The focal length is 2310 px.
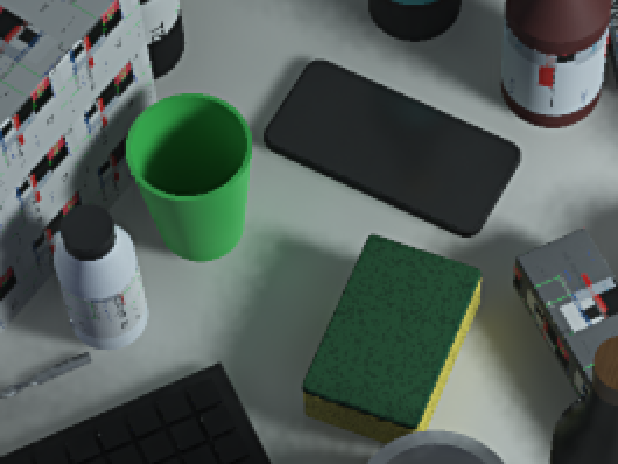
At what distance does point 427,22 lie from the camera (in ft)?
4.769

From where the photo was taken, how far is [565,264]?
4.410 feet

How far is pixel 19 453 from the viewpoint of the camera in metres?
1.324

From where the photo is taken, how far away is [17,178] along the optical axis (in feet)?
4.241

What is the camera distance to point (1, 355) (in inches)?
53.99

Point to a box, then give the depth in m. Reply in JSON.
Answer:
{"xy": [572, 329], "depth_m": 1.323}

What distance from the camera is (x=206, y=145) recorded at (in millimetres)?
1382

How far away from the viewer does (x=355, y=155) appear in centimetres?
142.1

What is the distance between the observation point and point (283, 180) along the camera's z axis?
4.670ft
